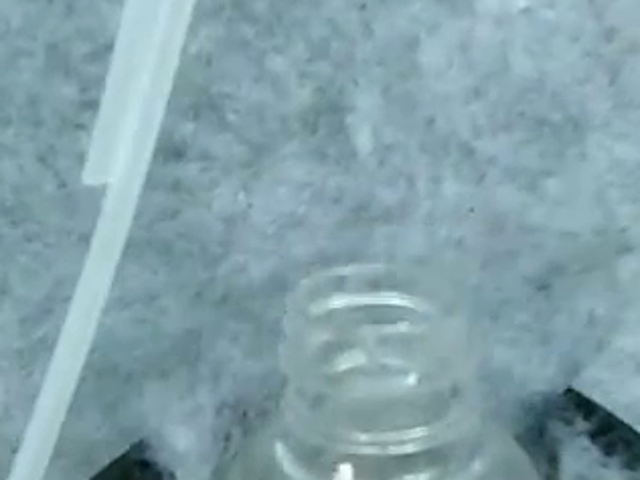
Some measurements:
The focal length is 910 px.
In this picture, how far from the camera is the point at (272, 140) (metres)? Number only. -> 0.105
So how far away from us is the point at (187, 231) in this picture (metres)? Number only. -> 0.109
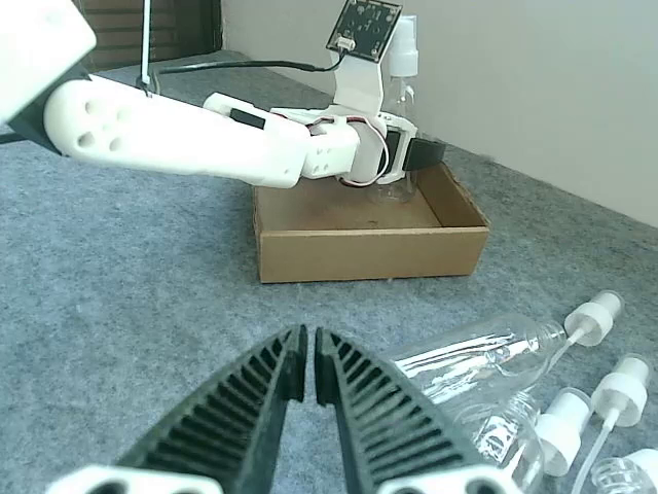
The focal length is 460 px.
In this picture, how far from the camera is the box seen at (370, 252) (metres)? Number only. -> 0.300
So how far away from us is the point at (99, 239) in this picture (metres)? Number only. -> 0.327
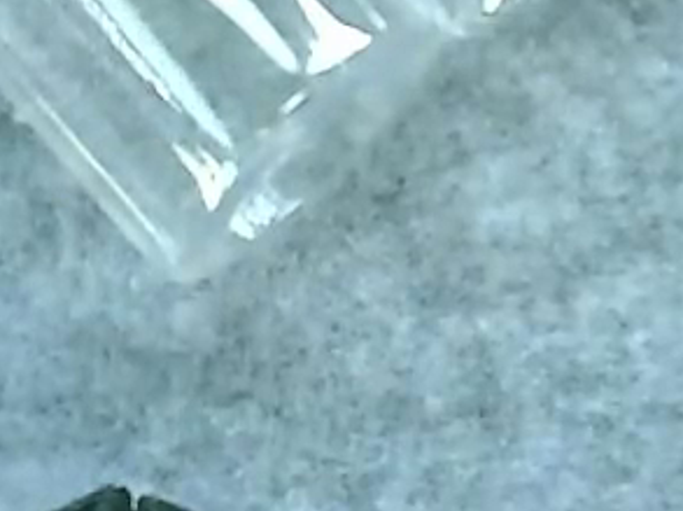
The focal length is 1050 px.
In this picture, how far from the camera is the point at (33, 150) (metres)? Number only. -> 0.141
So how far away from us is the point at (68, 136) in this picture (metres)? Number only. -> 0.142
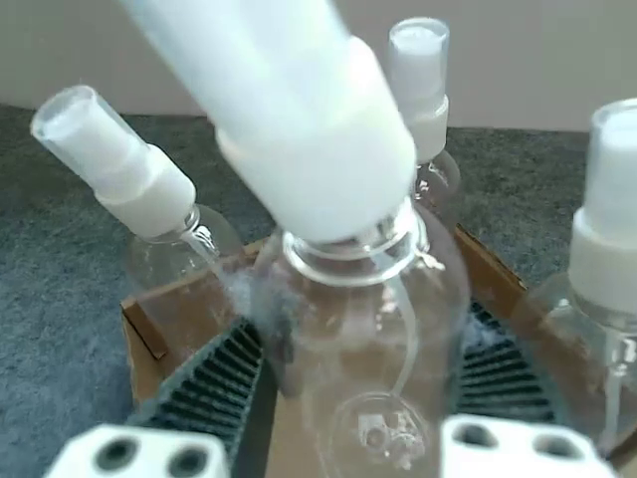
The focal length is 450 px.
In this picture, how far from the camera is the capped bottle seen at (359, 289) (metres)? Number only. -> 0.085
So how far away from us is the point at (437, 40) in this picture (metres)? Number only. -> 0.131
